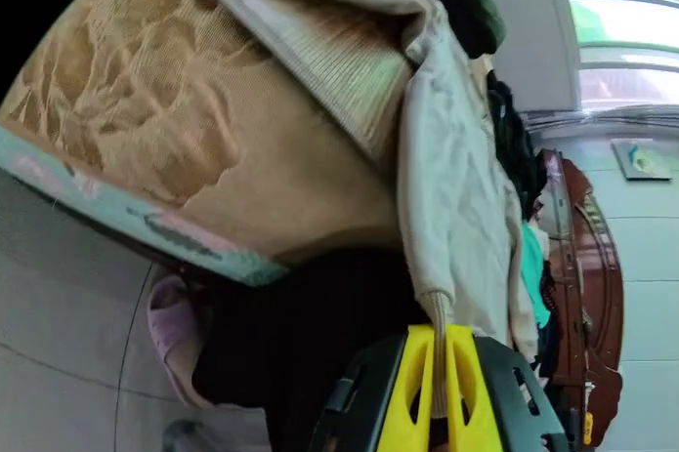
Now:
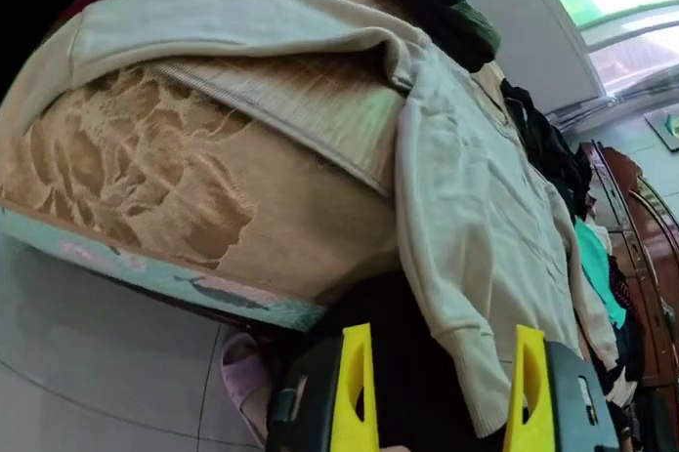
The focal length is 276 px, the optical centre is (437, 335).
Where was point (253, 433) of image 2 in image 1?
[175, 388]
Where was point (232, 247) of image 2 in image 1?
[206, 189]
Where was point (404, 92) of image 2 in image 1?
[414, 65]
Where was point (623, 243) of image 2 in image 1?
[559, 250]
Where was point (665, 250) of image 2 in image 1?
[596, 264]
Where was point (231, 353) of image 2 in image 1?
[159, 297]
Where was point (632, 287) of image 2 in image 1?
[559, 292]
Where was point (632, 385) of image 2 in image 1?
[544, 380]
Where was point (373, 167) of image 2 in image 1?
[376, 138]
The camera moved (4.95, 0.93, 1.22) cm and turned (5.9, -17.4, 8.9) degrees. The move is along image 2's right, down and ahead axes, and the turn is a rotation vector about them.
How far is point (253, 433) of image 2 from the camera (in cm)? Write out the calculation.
In image 1: (175, 388)
Lens distortion: too large to triangulate
Depth by eye ≈ 58.4 cm
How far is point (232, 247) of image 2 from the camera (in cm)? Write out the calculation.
In image 1: (206, 189)
Lens distortion: too large to triangulate
Depth by eye ≈ 22.8 cm
